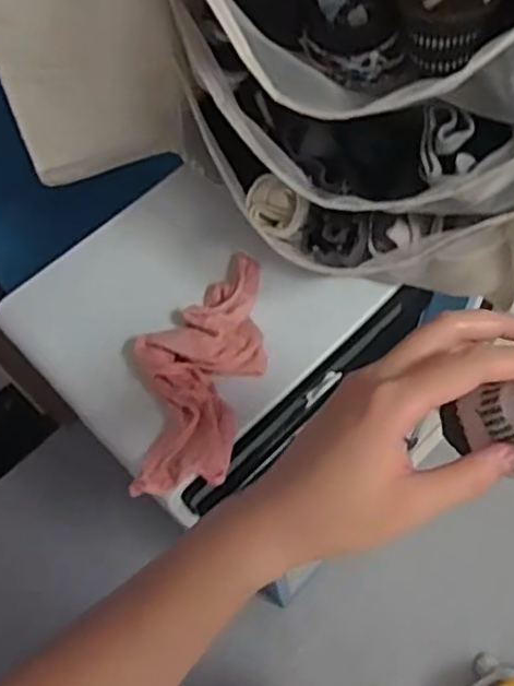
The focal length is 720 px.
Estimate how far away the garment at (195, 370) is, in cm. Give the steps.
Opposite edges: (228, 266), (225, 476)
True size ≈ 17.8 cm
Size in the image = √((228 − 225)² + (476 − 266)²) = 210 px
Distance from the camera = focal length × true size ÷ size in the image = 720 × 17.8 ÷ 210 = 61.0 cm
